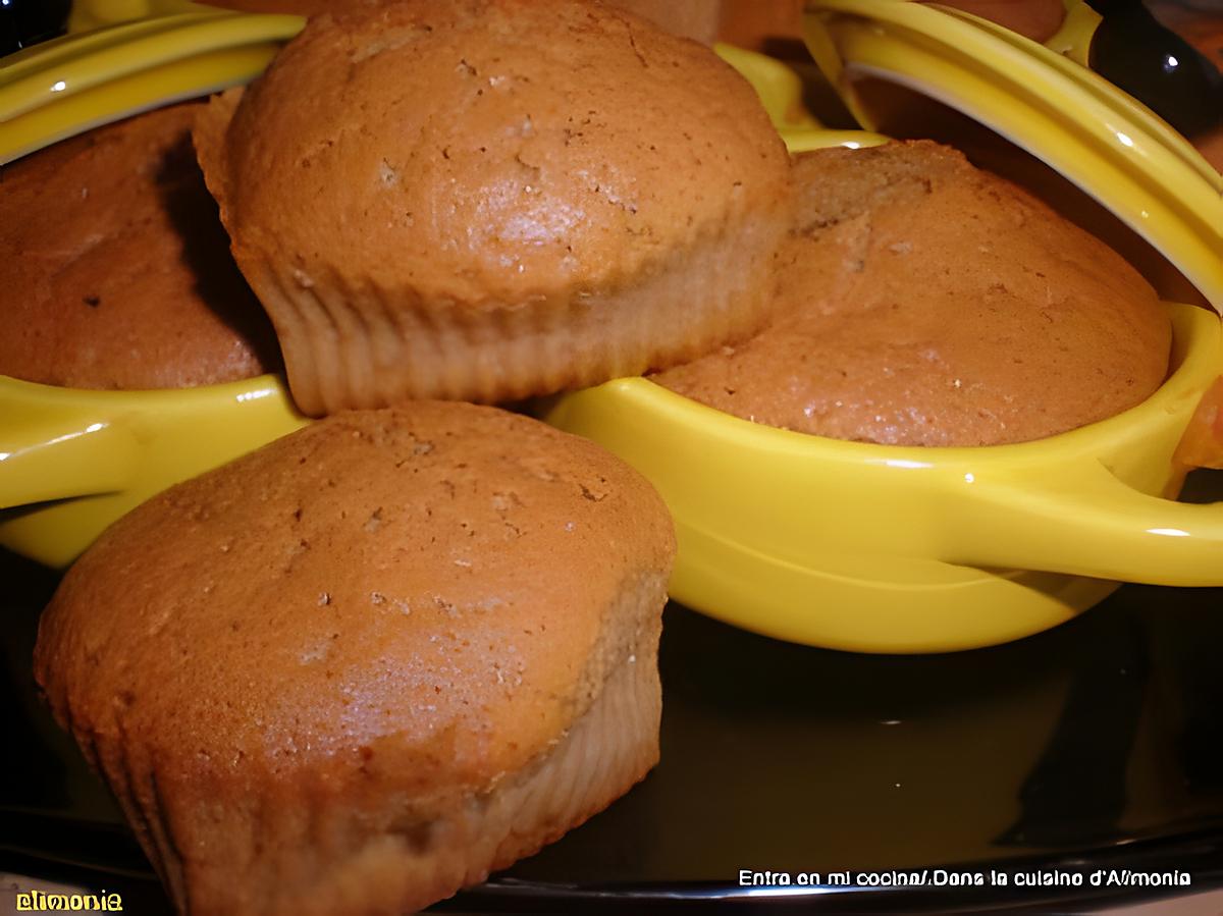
less depth (the domed muffin top at (363, 602) vs the golden brown muffin at (938, 311))	The domed muffin top.
est. distance the golden brown muffin at (938, 311) to the domed muffin top at (363, 602)	4 inches.
the domed muffin top at (363, 602) length	3 inches.
